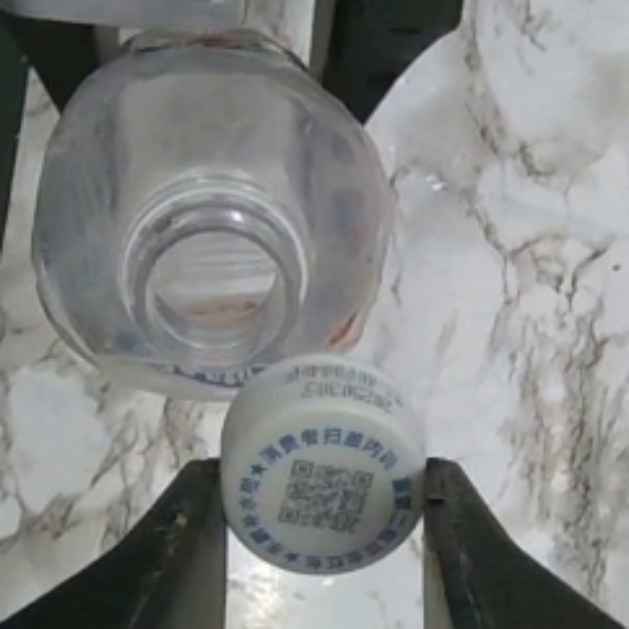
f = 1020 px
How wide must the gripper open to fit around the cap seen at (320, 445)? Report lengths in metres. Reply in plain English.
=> To grasp the cap seen at (320, 445), the gripper must open about 0.027 m.
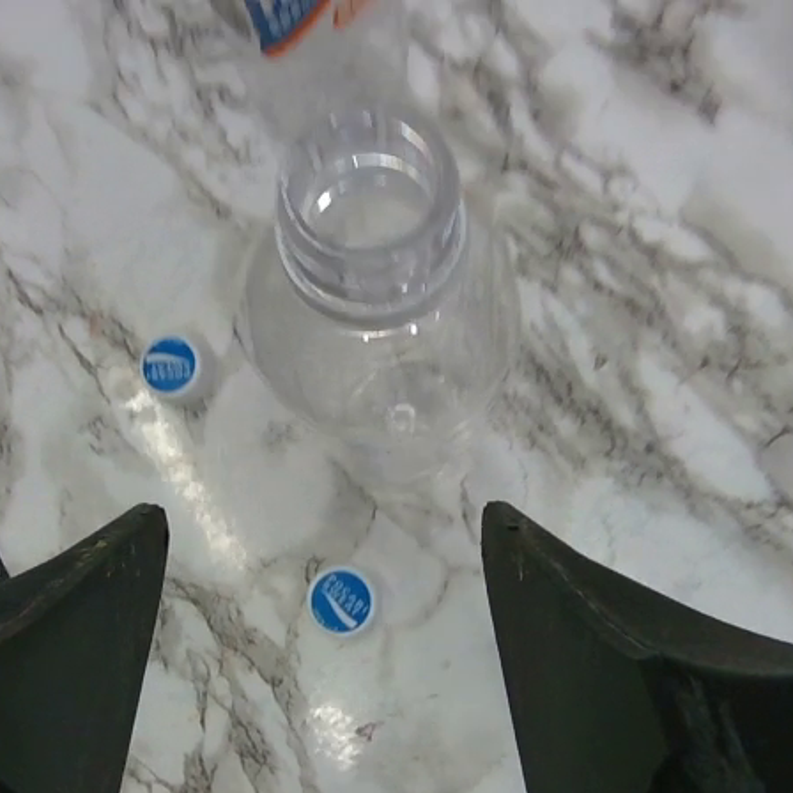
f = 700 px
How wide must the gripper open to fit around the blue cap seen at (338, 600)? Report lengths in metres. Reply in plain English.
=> To grasp the blue cap seen at (338, 600), the gripper must open about 0.027 m.
